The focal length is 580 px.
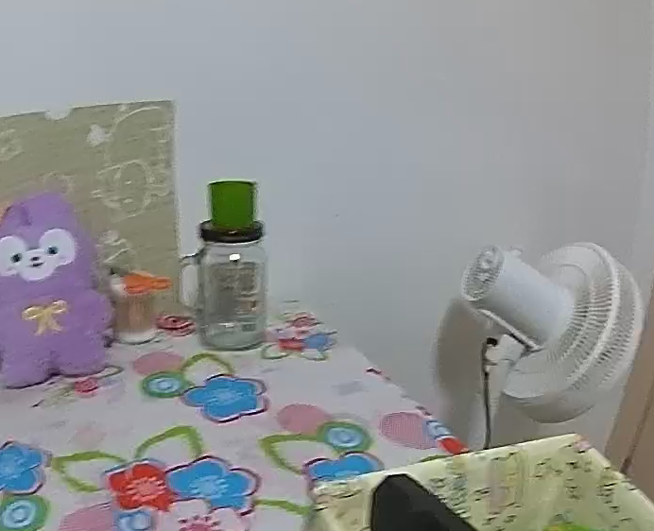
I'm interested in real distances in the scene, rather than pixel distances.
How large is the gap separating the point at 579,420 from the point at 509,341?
578mm

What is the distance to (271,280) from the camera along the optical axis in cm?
81.5

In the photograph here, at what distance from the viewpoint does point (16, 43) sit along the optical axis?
58.0 cm

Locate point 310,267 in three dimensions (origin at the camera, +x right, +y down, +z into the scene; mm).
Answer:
(-23, 4, 839)

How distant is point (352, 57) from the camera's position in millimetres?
784

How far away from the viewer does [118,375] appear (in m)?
0.579

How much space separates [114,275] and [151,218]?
0.299 feet

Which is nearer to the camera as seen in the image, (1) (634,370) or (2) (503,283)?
(2) (503,283)

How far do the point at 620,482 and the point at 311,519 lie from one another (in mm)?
193

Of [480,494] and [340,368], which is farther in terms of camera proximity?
[340,368]

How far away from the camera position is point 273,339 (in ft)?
2.247

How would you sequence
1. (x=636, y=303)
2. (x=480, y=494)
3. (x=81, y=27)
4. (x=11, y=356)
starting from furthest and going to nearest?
1. (x=636, y=303)
2. (x=81, y=27)
3. (x=11, y=356)
4. (x=480, y=494)

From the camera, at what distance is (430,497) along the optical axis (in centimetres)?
9.8

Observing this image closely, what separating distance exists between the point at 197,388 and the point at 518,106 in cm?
72.3

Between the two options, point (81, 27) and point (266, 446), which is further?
point (81, 27)

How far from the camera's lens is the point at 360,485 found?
0.935 ft

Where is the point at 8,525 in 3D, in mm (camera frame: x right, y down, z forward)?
(-228, 181, 343)

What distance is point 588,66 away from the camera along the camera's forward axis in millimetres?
996

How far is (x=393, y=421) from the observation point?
0.531 m

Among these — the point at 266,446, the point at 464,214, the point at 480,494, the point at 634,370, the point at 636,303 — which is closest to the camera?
the point at 480,494

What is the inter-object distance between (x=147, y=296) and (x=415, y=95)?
1.607 ft

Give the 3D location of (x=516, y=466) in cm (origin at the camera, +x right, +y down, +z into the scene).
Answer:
(11.9, 11.3, 32.8)

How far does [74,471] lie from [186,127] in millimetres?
450
